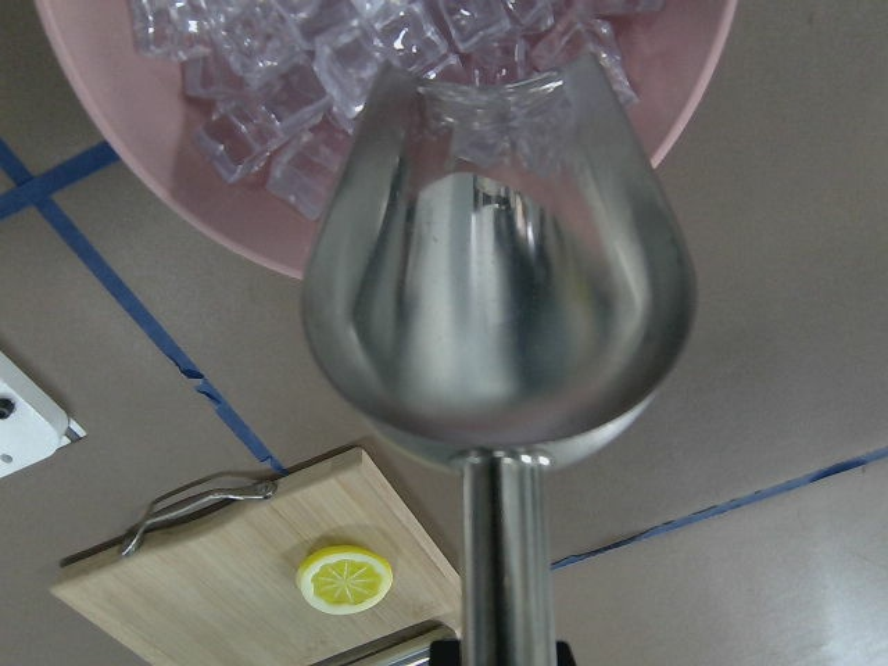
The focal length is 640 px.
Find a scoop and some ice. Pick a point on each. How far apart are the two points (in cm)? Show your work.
Scoop: pixel (497, 299), depth ≈ 11.7 cm
Ice: pixel (307, 165), depth ≈ 24.4 cm
Offset in the image plane ≈ 8.4 cm
Depth offset = 24.4 - 11.7 = 12.7 cm
Total distance = sqrt(offset in the image plane^2 + depth offset^2) = sqrt(8.4^2 + 12.7^2) = 15.2 cm
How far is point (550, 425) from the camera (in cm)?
10.9
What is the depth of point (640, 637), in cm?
56.0
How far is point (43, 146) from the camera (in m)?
0.291
